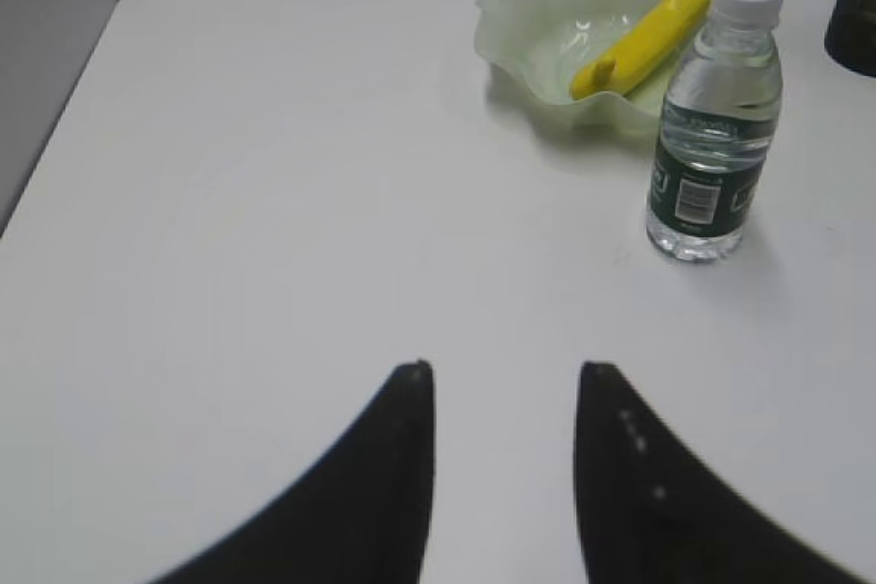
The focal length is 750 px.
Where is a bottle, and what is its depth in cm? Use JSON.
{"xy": [721, 107], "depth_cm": 36.5}
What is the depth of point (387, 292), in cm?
44.0
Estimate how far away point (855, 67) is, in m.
0.563
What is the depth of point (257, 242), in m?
0.473
